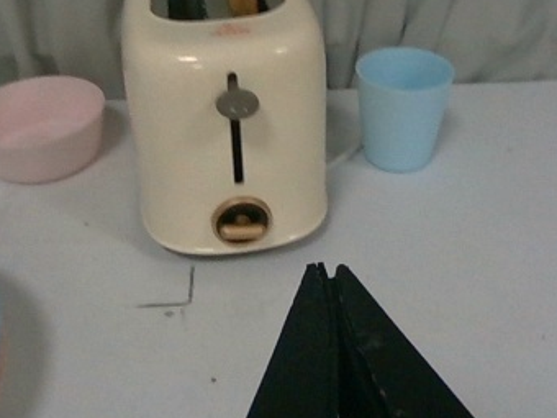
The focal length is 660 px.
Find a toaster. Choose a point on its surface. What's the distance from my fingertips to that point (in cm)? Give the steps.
Where the fingertips would meet: pixel (299, 277), depth ≈ 10.0 cm
Toaster: pixel (226, 90), depth ≈ 37.8 cm
Ahead = object depth − fingertip depth = 37.8 − 10.0 = 27.8 cm
Right of the fingertips ≈ -2.0 cm
Down from the fingertips ≈ -4.6 cm
Straight-line distance = √(ahead² + right² + down²) = √(27.8² + (-2.0)² + (-4.6)²) = 28.2 cm
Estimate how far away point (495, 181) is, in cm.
52.7
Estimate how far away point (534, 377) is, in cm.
36.8
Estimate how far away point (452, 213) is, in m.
0.495
